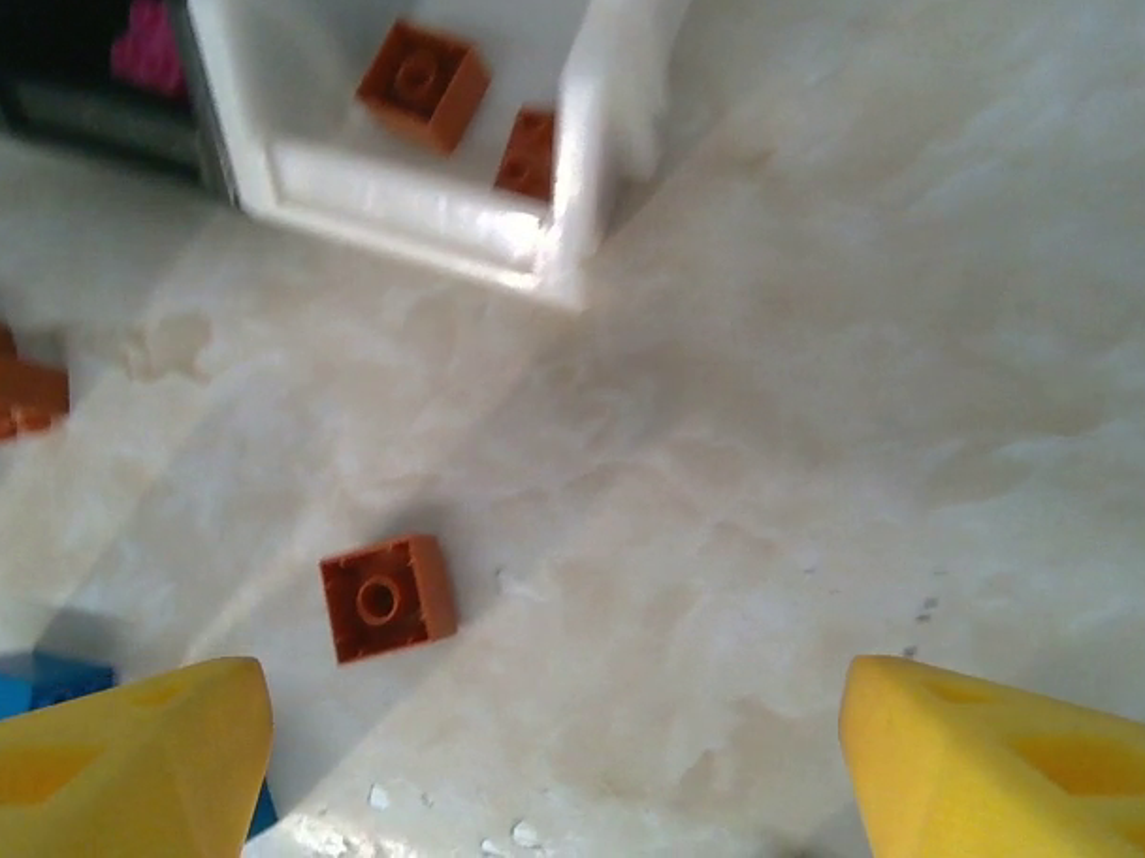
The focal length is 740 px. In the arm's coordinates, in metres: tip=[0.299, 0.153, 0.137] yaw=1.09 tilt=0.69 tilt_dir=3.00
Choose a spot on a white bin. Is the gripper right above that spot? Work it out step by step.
White bin: at (294, 123)
Going straight down, the gripper lands at: (671, 616)
Error right in the image ≈ -0.110 m
Error up in the image ≈ 0.155 m
Image right, in the arm's axes = (cos(yaw), sin(yaw)) = (cos(1.09), sin(1.09)) = (0.462, 0.887)
Image up, in the arm's axes = (-sin(yaw), cos(yaw)) = (-0.887, 0.462)
Move = error right * image right + error up * image up = -0.110 * (0.462, 0.887) + 0.155 * (-0.887, 0.462) = (-0.188, -0.026) m
Target = tip + move = (0.299, 0.153) + (-0.188, -0.026) = (0.111, 0.127) m
Distance to move = sqrt((-0.188)^2 + (-0.026)^2) = 0.190 m
Lined up (within 0.02 m)? 0.190 >= 0.02, so no
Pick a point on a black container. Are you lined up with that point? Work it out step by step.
Black container: at (34, 19)
Going straight down, the gripper lands at: (671, 616)
Error right in the image ≈ -0.217 m
Error up in the image ≈ 0.211 m
Image right, in the arm's axes = (cos(yaw), sin(yaw)) = (cos(1.09), sin(1.09)) = (0.462, 0.887)
Image up, in the arm's axes = (-sin(yaw), cos(yaw)) = (-0.887, 0.462)
Move = error right * image right + error up * image up = -0.217 * (0.462, 0.887) + 0.211 * (-0.887, 0.462) = (-0.287, -0.095) m
Target = tip + move = (0.299, 0.153) + (-0.287, -0.095) = (0.012, 0.058) m
Distance to move = sqrt((-0.287)^2 + (-0.095)^2) = 0.302 m
Lined up (within 0.02 m)? 0.302 >= 0.02, so no
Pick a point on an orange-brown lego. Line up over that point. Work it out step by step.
Orange-brown lego: at (424, 87)
Going straight down, the gripper lands at: (671, 616)
Error right in the image ≈ -0.069 m
Error up in the image ≈ 0.166 m
Image right, in the arm's axes = (cos(yaw), sin(yaw)) = (cos(1.09), sin(1.09)) = (0.462, 0.887)
Image up, in the arm's axes = (-sin(yaw), cos(yaw)) = (-0.887, 0.462)
Move = error right * image right + error up * image up = -0.069 * (0.462, 0.887) + 0.166 * (-0.887, 0.462) = (-0.179, 0.015) m
Target = tip + move = (0.299, 0.153) + (-0.179, 0.015) = (0.120, 0.168) m
Distance to move = sqrt((-0.179)^2 + 0.015^2) = 0.180 m
Already lined up (within 0.02 m)? 0.180 >= 0.02, so no
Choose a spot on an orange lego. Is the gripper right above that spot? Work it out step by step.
Orange lego: at (6, 396)
Going straight down, the gripper lands at: (671, 616)
Error right in the image ≈ -0.228 m
Error up in the image ≈ 0.075 m
Image right, in the arm's axes = (cos(yaw), sin(yaw)) = (cos(1.09), sin(1.09)) = (0.462, 0.887)
Image up, in the arm's axes = (-sin(yaw), cos(yaw)) = (-0.887, 0.462)
Move = error right * image right + error up * image up = -0.228 * (0.462, 0.887) + 0.075 * (-0.887, 0.462) = (-0.172, -0.168) m
Target = tip + move = (0.299, 0.153) + (-0.172, -0.168) = (0.127, -0.015) m
Distance to move = sqrt((-0.172)^2 + (-0.168)^2) = 0.240 m
Lined up (within 0.02 m)? 0.240 >= 0.02, so no
